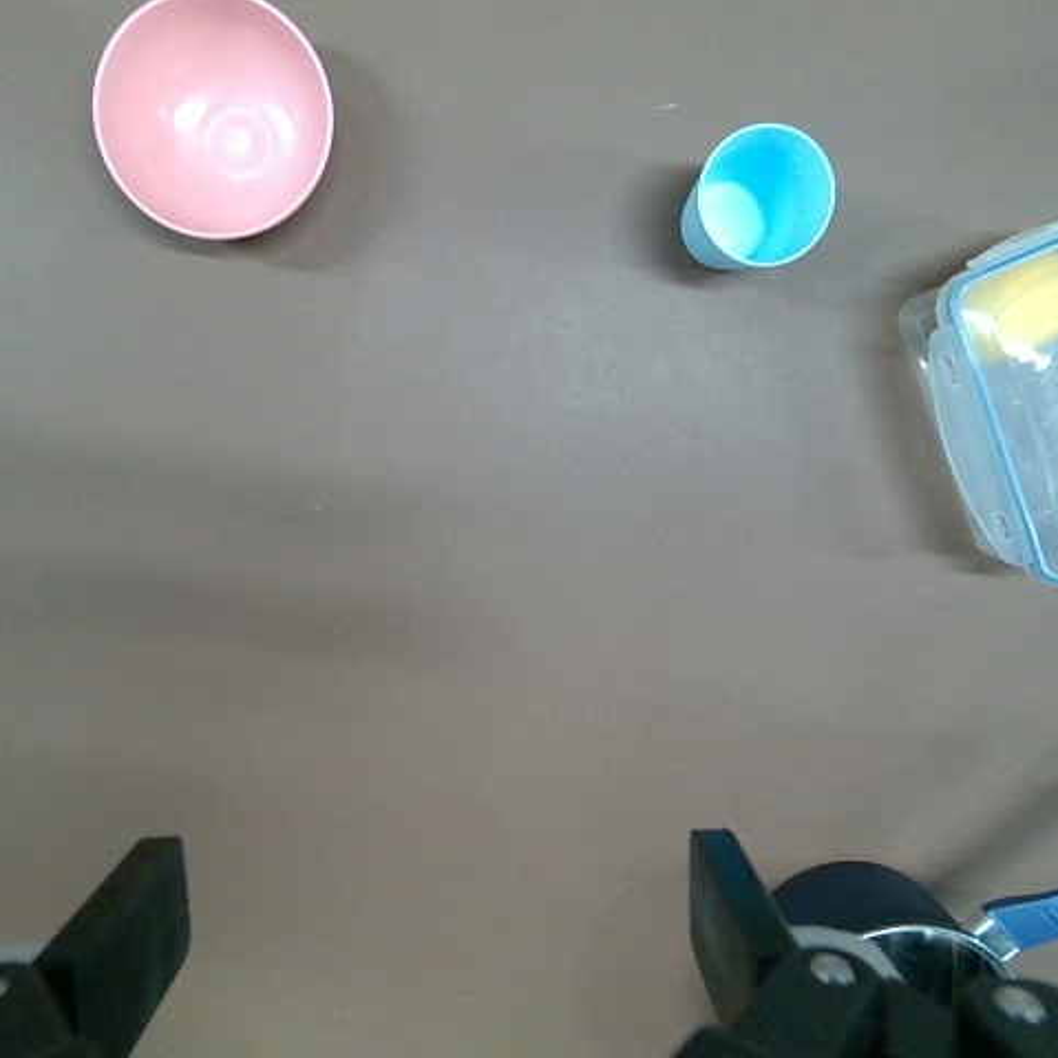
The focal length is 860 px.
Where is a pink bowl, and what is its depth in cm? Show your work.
Pixel: (215, 118)
Endpoints: (93, 118), (332, 118)
Size in pixels = 332 − 93 = 239 px
True size ≈ 13.4 cm
Depth = focal length × true size ÷ size in pixels = 860 × 13.4 ÷ 239 = 48.2 cm
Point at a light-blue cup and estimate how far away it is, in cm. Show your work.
Pixel: (760, 206)
Endpoints: (757, 124), (757, 268)
Size in pixels = 268 − 124 = 144 px
True size ≈ 8.3 cm
Depth = focal length × true size ÷ size in pixels = 860 × 8.3 ÷ 144 = 49.6 cm
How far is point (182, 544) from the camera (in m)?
0.565
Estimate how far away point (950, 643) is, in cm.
59.2
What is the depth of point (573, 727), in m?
0.593
